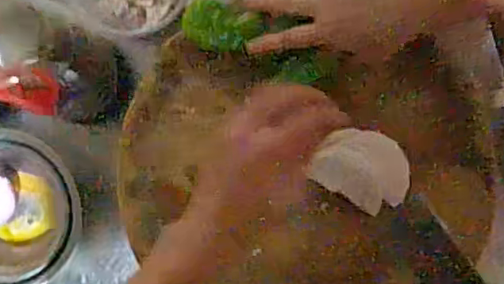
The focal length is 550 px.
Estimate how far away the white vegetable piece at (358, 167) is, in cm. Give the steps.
Opposite edges: (319, 145), (406, 196)
Physical size: about 10.1 cm
Apparent size = sqrt((406 - 319)^2 + (196 - 145)^2) = 101 px
Distance from the camera = focal length * physical size / apparent size = 550 * 10.1 / 101 = 55.0 cm
